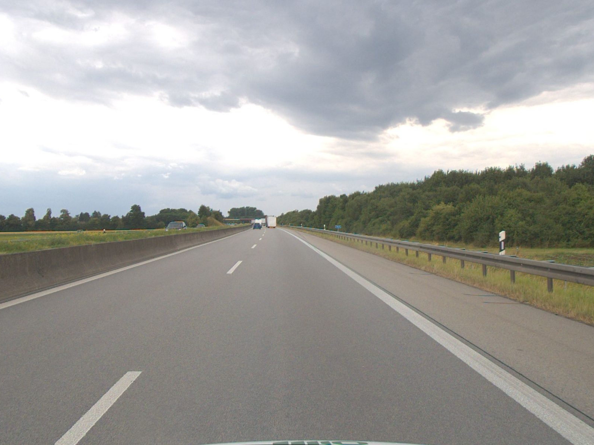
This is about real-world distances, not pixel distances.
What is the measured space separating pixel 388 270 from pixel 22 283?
11121mm

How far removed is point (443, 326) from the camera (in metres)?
8.98

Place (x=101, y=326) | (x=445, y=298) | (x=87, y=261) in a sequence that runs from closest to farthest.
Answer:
1. (x=101, y=326)
2. (x=445, y=298)
3. (x=87, y=261)

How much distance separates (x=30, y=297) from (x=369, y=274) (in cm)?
948

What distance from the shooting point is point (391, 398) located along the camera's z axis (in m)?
5.38

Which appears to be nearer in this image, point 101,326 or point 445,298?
point 101,326

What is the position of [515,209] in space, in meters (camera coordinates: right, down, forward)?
(25.12, -1.40, 69.22)

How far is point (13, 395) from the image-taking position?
5.33 metres

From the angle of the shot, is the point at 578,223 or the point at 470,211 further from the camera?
the point at 470,211

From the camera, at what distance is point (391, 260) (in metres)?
25.2

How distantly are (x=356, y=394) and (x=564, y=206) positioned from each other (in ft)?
232

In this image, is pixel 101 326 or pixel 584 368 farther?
pixel 101 326

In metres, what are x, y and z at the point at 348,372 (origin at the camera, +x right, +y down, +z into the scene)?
(0.54, 1.49, 6.26)

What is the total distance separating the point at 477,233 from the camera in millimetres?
73702

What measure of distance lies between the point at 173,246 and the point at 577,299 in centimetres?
2348

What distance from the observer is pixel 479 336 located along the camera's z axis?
27.2 feet

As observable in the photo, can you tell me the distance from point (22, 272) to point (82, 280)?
2936 mm

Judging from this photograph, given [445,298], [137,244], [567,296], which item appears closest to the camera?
[567,296]

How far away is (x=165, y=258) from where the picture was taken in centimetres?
2630

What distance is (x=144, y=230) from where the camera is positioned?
31361 millimetres

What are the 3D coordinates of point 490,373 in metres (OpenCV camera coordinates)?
(2.01, 1.50, 6.26)

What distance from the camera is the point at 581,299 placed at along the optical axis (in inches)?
437

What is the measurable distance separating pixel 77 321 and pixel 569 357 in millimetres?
7059
